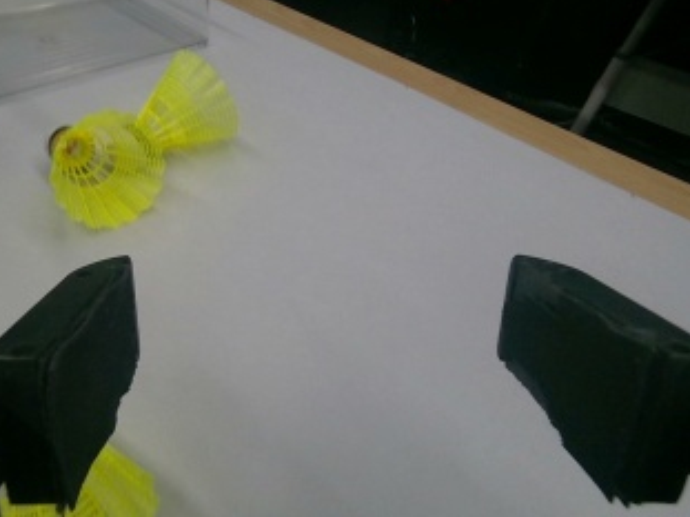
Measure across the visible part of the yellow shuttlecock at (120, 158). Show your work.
True span: about 12.8 cm
Opposite edges: (56, 200), (227, 89)
Span in the image = sqrt((227 - 56)^2 + (200 - 89)^2) = 204 px
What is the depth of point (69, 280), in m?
0.085
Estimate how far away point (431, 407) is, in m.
0.213
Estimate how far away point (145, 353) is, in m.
0.217
